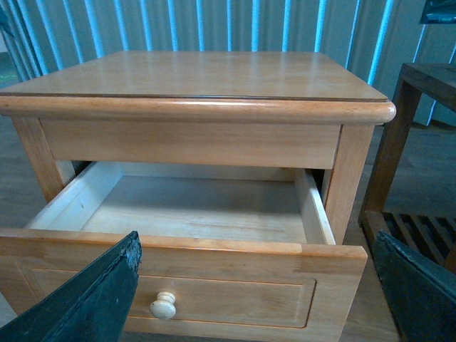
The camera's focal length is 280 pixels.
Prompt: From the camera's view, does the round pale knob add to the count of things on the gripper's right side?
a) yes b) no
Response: b) no

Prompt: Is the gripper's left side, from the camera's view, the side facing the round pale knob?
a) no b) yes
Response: b) yes

